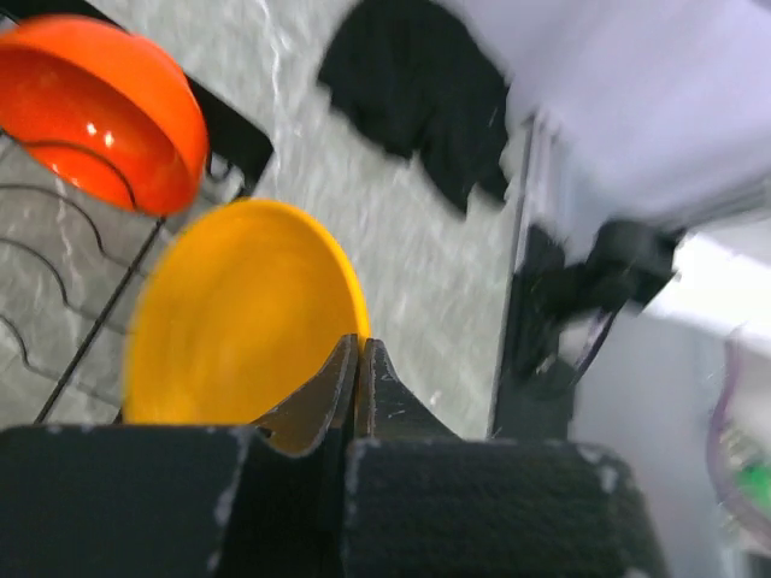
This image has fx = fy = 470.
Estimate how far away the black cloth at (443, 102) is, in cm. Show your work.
True size ≈ 22.8 cm
Endpoints: (342, 23), (503, 149)
Size in pixels = √((503 - 342)² + (149 - 23)²) = 204 px
Distance = focal length · true size / size in pixels = 470 · 22.8 / 204 = 52.5 cm
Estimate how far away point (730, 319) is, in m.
0.427
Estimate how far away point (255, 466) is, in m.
0.040
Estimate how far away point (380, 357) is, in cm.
12.2
